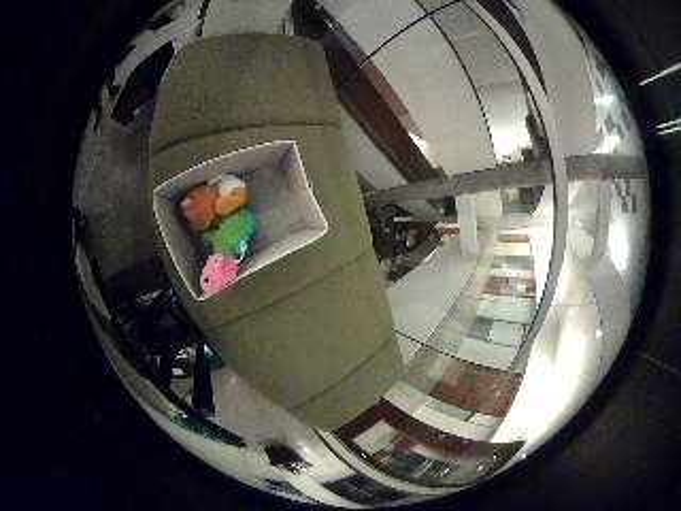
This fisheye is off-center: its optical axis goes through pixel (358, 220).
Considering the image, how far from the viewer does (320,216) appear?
37.9cm

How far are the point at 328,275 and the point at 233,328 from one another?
391 mm

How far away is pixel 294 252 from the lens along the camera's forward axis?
0.500 m

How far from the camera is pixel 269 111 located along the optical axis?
17.30 inches

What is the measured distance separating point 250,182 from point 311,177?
0.210 metres

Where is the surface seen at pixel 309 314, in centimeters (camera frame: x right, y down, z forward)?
(-19.3, 35.4, 51.9)

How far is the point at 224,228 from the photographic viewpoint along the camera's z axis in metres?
0.292

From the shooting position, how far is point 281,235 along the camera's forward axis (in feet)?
1.512

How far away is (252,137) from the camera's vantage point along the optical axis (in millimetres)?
413

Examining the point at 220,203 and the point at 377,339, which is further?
the point at 377,339

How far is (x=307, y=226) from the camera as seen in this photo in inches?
19.18

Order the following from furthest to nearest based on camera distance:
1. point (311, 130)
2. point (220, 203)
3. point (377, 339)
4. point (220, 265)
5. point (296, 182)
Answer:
1. point (377, 339)
2. point (311, 130)
3. point (296, 182)
4. point (220, 203)
5. point (220, 265)

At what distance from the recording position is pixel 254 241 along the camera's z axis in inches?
16.11

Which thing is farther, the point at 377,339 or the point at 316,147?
the point at 377,339

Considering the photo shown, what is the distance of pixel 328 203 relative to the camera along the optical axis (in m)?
0.586

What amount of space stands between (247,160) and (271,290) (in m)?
0.390

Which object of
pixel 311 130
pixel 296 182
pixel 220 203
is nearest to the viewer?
pixel 220 203

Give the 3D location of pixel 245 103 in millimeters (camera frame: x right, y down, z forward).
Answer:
(-393, -385, 385)

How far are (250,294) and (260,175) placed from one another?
367 millimetres

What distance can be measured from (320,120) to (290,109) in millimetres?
124

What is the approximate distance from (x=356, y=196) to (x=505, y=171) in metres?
4.456

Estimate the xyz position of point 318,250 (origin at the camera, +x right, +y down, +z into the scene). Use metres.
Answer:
(-0.157, 0.116, 0.554)

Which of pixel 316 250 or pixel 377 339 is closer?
pixel 316 250
